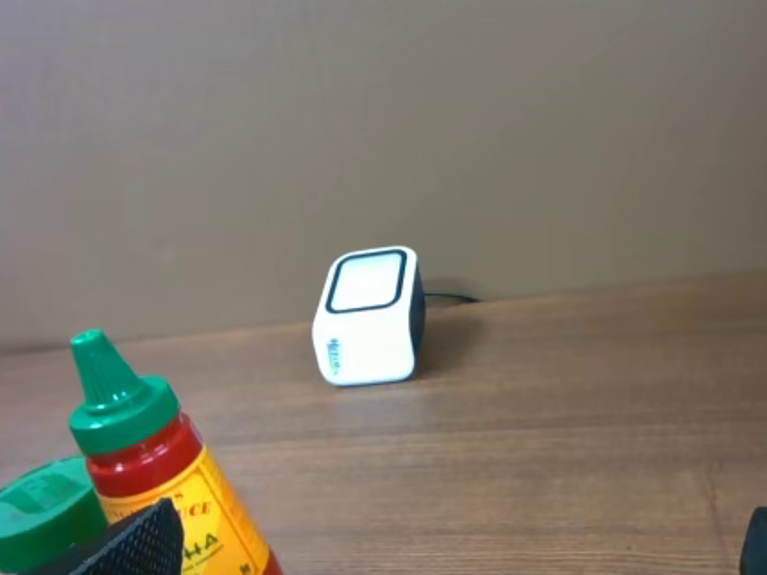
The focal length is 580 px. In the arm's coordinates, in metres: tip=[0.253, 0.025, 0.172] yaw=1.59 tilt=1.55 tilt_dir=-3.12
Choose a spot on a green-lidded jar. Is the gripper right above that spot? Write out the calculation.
Green-lidded jar: pixel (43, 516)
Going straight down, the gripper lands: below the image
Error right in the image ≈ -0.236 m
Error up in the image ≈ 0.150 m
Image right, in the arm's axes = (cos(yaw), sin(yaw)) = (cos(1.59), sin(1.59)) = (-0.019, 1.000)
Image up, in the arm's axes = (-sin(yaw), cos(yaw)) = (-1.000, -0.019)
Move = error right × image right + error up × image up = -0.236 × (-0.019, 1.000) + 0.150 × (-1.000, -0.019) = (-0.146, -0.239) m
Goal = tip + move = (0.253, 0.025) + (-0.146, -0.239) = (0.107, -0.214) m
Distance to move = √((-0.146)² + (-0.239)²) = 0.280 m
Lined up (within 0.02 m)? 0.280 ≥ 0.02, so no
